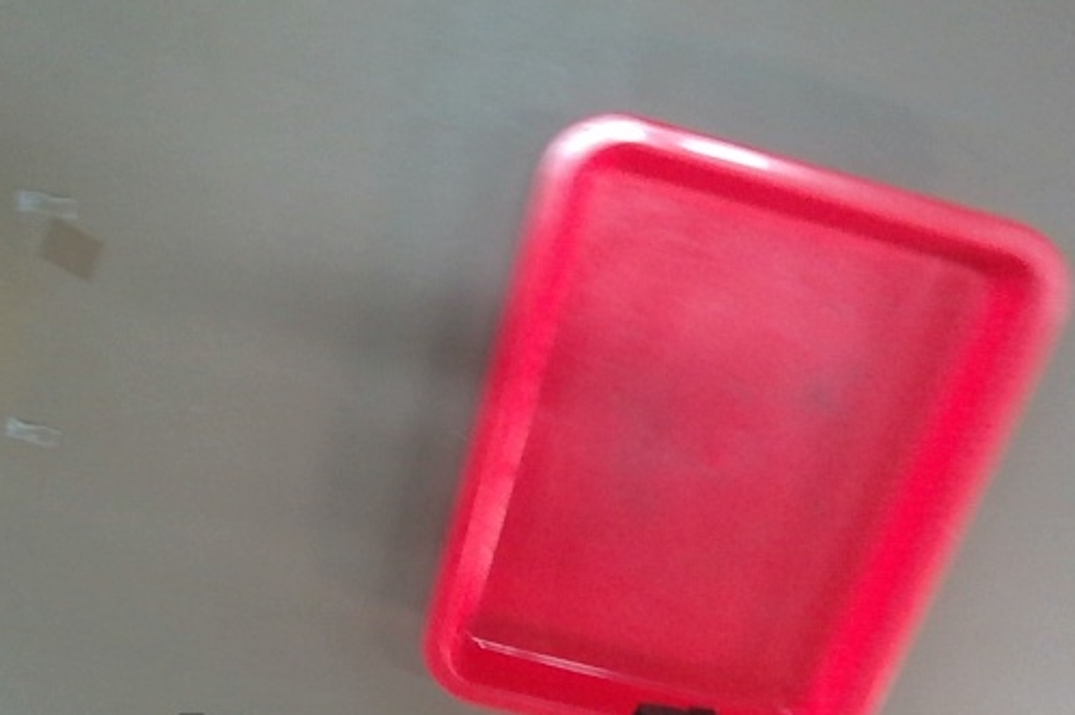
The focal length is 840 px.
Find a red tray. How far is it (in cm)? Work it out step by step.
Position in the image: (750, 440)
Opposite edges: (486, 393), (969, 514)
Span in pixels = √((969 − 486)² + (514 − 393)²) = 498 px
Real span ≈ 26.7 cm
Distance from the camera = focal length × real span ÷ span in pixels = 840 × 26.7 ÷ 498 = 45.0 cm
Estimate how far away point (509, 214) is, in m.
0.433
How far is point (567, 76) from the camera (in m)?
0.411
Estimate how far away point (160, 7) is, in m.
0.411
